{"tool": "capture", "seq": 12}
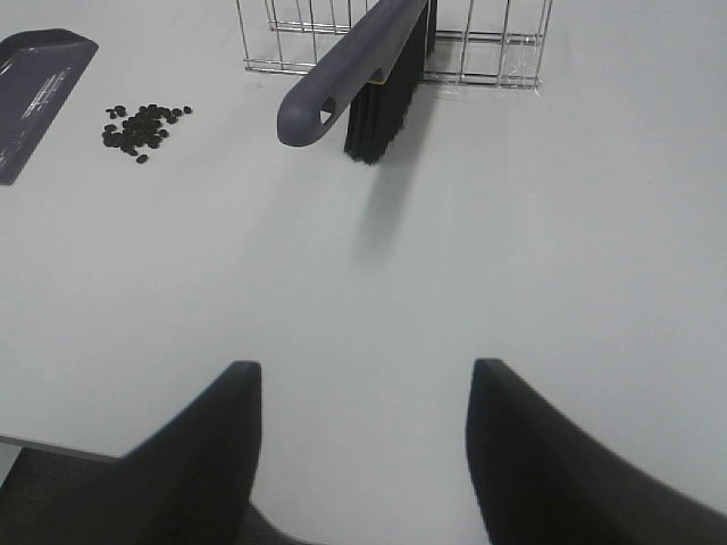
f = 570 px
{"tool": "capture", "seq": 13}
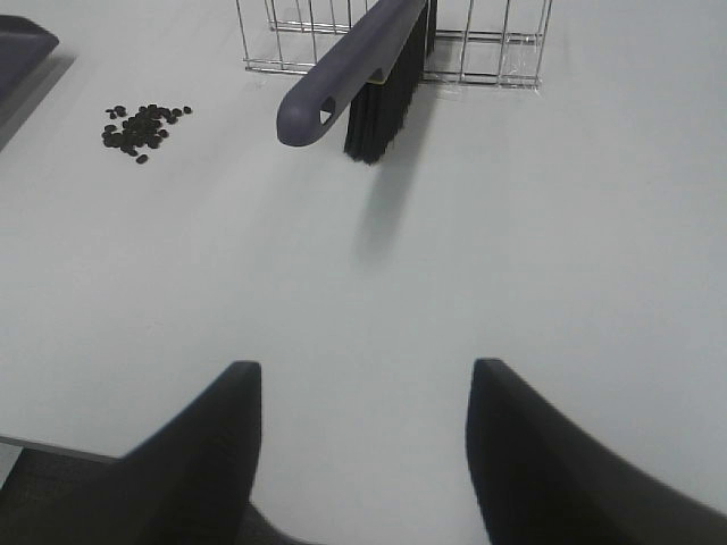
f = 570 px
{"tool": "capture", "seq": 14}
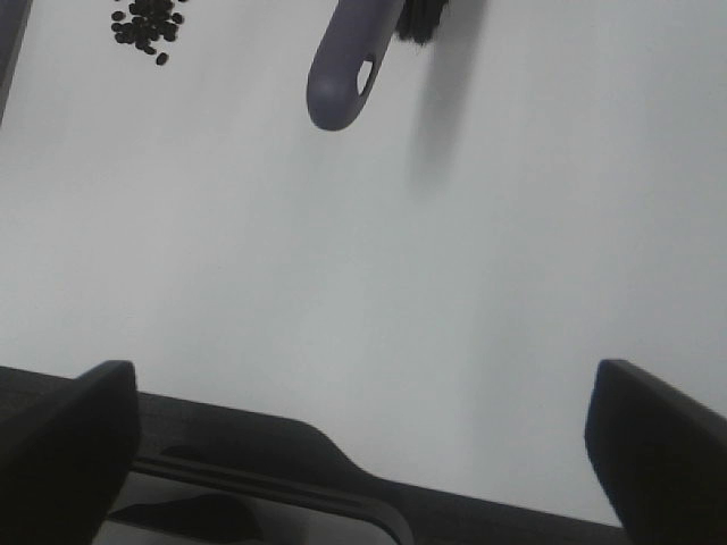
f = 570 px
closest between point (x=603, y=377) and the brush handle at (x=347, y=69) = Point (x=603, y=377).
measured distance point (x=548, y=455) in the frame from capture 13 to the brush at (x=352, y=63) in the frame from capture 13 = 0.317 metres.
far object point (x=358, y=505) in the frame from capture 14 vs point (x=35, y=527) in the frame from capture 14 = Point (x=358, y=505) in the frame from capture 14.
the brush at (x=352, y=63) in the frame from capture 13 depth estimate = 0.359 metres.
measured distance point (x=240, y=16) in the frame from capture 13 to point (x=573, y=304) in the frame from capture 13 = 0.465 metres.
